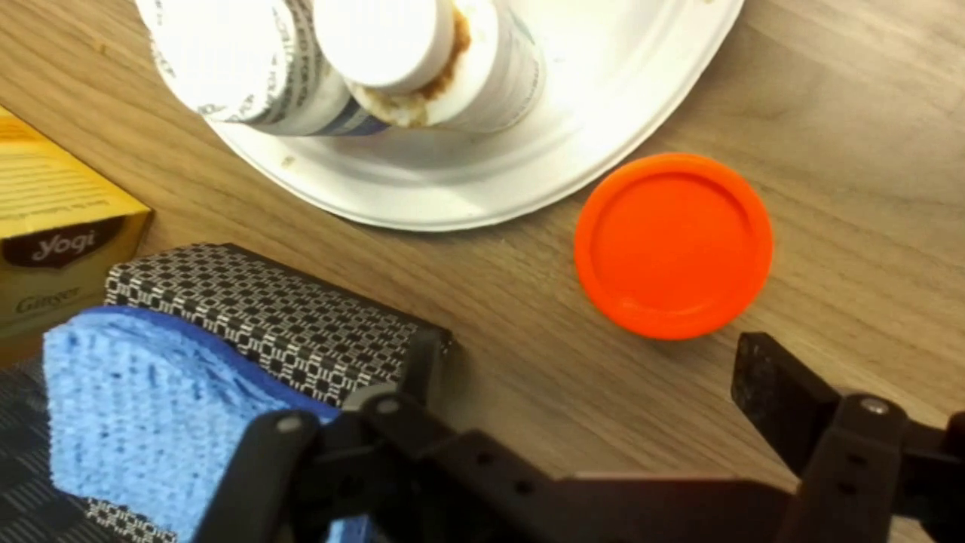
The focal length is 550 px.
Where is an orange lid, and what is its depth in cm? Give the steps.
Position in the image: (675, 238)
Edges: (575, 246), (772, 246)
Size in pixels = 772 − 575 = 197 px
True size ≈ 5.1 cm
Distance from the camera = focal length × true size ÷ size in pixels = 550 × 5.1 ÷ 197 = 14.2 cm
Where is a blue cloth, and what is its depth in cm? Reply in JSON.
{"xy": [159, 394], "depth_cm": 16.7}
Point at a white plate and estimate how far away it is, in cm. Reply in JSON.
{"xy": [407, 179], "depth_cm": 20.5}
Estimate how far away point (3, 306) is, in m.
0.204
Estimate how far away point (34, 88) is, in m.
0.250
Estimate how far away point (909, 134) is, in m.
0.177
